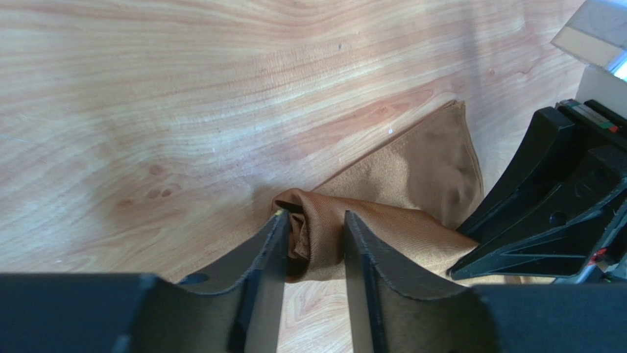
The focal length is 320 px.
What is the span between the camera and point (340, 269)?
0.156m

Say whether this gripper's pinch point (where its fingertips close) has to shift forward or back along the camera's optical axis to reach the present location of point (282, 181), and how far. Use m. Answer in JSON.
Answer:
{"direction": "forward", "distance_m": 0.027}

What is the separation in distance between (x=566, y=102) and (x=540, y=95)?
0.167m

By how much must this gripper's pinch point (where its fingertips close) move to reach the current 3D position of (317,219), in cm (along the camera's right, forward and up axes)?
(0.1, 0.1, 0.0)

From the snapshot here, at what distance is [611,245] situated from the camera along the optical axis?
19.6 cm

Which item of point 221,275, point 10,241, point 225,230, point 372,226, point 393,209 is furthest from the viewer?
point 393,209

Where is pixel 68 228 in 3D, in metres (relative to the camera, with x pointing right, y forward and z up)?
(-0.101, 0.127, -0.020)

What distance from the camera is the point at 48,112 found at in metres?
0.121

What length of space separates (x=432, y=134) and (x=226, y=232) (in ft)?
0.543

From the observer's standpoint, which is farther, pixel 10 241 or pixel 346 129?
pixel 346 129

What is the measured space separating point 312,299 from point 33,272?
133 mm

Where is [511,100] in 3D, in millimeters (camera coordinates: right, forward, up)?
(182, 296, 74)

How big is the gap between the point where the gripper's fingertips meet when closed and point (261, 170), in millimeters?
43

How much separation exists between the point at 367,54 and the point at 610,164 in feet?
0.461

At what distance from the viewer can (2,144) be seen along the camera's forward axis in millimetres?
115

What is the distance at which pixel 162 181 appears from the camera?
14.4 centimetres

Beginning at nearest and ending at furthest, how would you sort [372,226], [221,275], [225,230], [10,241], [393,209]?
1. [221,275]
2. [10,241]
3. [225,230]
4. [372,226]
5. [393,209]

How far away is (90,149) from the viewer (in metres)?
0.129

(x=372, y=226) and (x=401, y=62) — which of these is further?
(x=401, y=62)

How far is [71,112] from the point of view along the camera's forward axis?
0.409 ft

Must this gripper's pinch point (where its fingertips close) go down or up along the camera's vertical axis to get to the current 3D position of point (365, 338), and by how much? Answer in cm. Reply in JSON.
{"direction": "down", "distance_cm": 1.8}

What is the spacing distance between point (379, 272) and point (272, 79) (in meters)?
0.124

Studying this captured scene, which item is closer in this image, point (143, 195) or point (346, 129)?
point (143, 195)

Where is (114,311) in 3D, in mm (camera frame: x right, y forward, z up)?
(-20, 31, -13)

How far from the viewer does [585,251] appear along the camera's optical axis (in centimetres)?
19.0

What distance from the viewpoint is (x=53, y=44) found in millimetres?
120

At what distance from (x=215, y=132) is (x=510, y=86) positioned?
27.5cm
